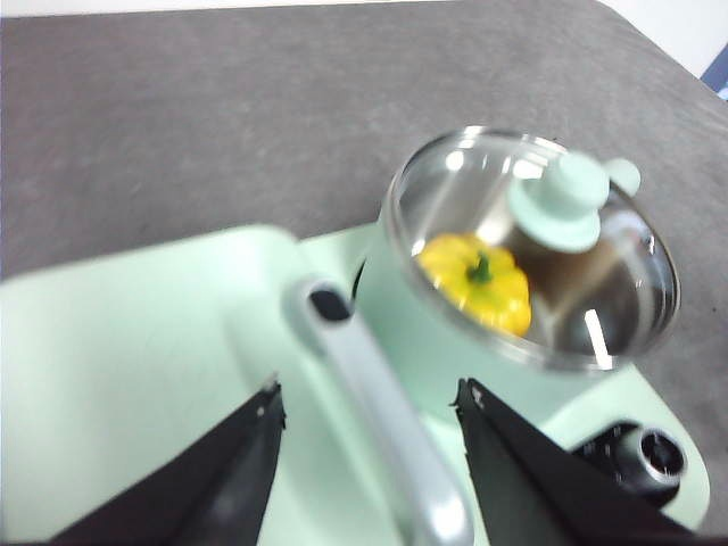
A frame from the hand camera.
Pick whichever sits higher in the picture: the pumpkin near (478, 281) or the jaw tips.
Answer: the pumpkin near (478, 281)
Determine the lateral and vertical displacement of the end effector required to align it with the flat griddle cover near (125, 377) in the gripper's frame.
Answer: 11.0 centimetres left; 5.3 centimetres down
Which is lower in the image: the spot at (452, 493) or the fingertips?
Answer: the spot at (452, 493)
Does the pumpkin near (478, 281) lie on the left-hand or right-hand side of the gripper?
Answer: right
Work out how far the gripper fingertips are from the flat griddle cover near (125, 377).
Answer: about 15.4 centimetres
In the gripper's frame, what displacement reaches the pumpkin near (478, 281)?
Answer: 5.9 centimetres right; 3.5 centimetres down; 16.6 centimetres forward
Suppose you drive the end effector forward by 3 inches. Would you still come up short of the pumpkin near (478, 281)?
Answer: yep
